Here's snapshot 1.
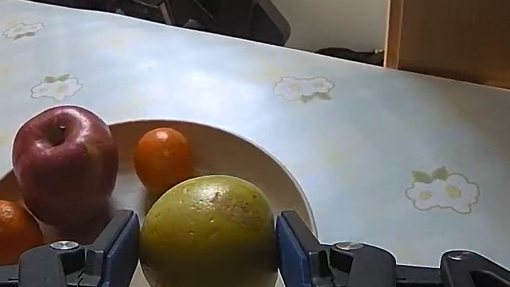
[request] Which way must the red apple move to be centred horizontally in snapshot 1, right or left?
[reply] right
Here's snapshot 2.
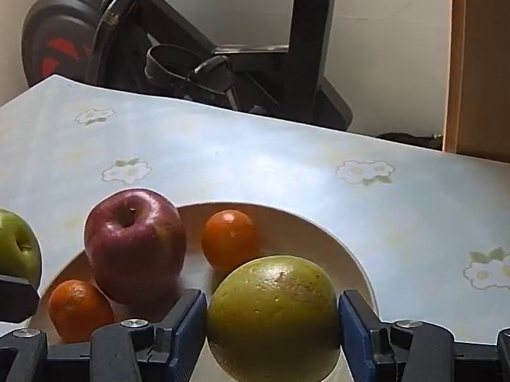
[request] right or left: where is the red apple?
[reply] left
